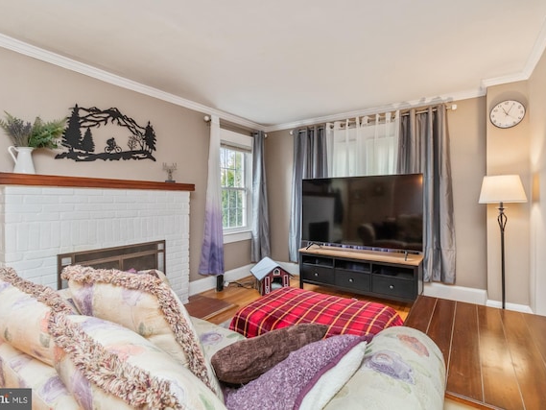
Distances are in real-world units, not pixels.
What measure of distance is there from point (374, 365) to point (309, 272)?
2800 millimetres

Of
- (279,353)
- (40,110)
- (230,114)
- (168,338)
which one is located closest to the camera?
(168,338)

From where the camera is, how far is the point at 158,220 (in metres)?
3.07

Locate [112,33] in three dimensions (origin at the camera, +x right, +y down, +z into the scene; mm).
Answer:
(-1146, -1228, 2060)

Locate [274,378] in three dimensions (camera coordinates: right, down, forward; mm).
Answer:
(6, 521, 865)

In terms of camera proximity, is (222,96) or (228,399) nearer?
(228,399)

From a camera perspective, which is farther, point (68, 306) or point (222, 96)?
point (222, 96)

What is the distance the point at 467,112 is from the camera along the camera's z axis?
3207 millimetres

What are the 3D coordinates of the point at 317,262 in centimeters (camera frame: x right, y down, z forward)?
(56, 74, 369)

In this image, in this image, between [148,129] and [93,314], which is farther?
[148,129]

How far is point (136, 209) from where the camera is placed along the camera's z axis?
2.88 meters

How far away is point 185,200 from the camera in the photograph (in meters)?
3.35

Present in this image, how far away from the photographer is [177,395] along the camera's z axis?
555 mm

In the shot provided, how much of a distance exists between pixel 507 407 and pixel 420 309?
880 millimetres

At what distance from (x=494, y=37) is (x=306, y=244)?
295 centimetres

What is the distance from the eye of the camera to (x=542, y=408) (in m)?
0.97

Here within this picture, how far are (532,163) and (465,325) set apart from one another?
1996mm

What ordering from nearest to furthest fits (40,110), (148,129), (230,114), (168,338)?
(168,338) < (40,110) < (148,129) < (230,114)

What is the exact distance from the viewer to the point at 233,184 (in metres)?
4.32

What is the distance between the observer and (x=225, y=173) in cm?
418

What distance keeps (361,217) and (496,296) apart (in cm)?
156

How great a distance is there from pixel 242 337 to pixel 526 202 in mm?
2769

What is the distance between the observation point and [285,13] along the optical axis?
186 centimetres
